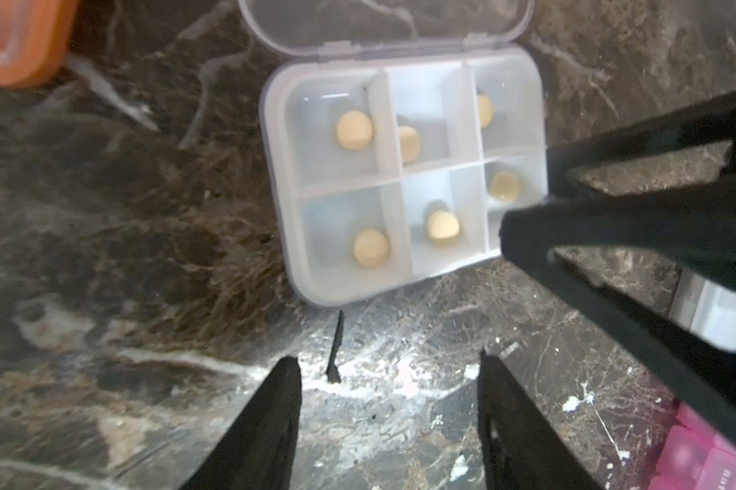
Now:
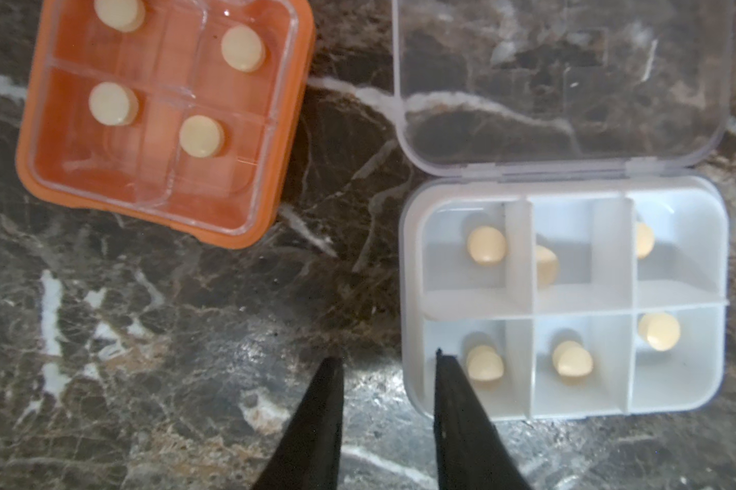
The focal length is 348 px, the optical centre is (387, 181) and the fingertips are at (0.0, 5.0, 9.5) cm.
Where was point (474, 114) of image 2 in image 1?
out of view
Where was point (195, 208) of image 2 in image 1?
out of view
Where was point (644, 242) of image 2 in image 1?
[485, 113]
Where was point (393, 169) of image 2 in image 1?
[229, 34]
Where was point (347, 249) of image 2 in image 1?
[171, 122]
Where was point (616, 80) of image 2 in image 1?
out of view
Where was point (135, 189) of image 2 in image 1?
out of view
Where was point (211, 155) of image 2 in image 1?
out of view
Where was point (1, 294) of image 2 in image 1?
out of view
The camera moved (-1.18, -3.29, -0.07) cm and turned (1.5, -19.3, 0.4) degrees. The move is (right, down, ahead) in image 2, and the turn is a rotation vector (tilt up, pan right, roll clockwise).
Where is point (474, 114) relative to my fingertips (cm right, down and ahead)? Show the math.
In image 1: out of view, so can't triangulate
Estimated depth ≈ 11.0 cm
Right of the camera = (x - centre x) * depth / focal length = (474 - 387) * 11.0 / 348 = 2.8 cm
Down from the camera = (y - centre y) * depth / focal length = (114 - 181) * 11.0 / 348 = -2.1 cm
Offset = (right, down, depth) - fingertips = (2.8, -2.1, 11.0) - (0.0, 5.0, 9.5) = (2.8, -7.1, 1.5) cm
Between the fingers? no
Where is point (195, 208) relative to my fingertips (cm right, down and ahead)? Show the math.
In image 1: out of view, so can't triangulate
Estimated depth ≈ 9.6 cm
Right of the camera = (x - centre x) * depth / focal length = (195 - 387) * 9.6 / 348 = -5.3 cm
Down from the camera = (y - centre y) * depth / focal length = (208 - 181) * 9.6 / 348 = 0.7 cm
Offset = (right, down, depth) - fingertips = (-5.3, 0.7, 9.6) - (0.0, 5.0, 9.5) = (-5.3, -4.3, 0.1) cm
Between the fingers? no
